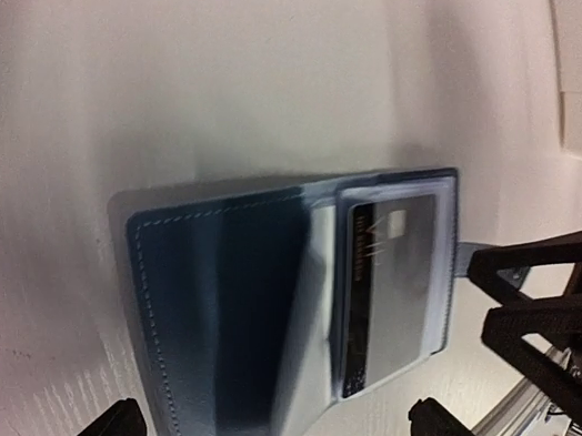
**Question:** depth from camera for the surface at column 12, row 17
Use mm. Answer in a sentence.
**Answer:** The surface at column 12, row 17 sits 75 mm from the camera.

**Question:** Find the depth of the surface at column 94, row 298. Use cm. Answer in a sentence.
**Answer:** From the viewpoint of this photo, the surface at column 94, row 298 is 10.2 cm away.

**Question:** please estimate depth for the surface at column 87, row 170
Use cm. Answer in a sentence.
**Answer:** From the lens, the surface at column 87, row 170 is about 9.6 cm away.

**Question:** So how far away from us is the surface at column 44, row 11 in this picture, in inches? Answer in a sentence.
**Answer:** The distance between the lens and the surface at column 44, row 11 is 3.2 in.

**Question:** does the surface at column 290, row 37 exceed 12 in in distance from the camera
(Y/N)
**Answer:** N

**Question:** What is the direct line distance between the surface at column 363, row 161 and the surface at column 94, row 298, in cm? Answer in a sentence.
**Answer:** The actual distance between the surface at column 363, row 161 and the surface at column 94, row 298 is close to 11.1 cm.

